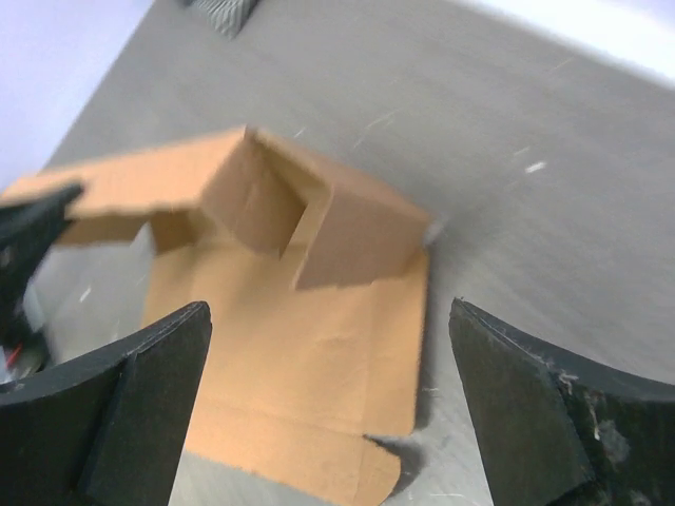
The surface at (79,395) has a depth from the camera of 2.9 inches.
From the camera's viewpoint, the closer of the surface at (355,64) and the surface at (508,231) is the surface at (508,231).
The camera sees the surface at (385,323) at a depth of 15.3 inches.
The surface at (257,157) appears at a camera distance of 9.6 inches.
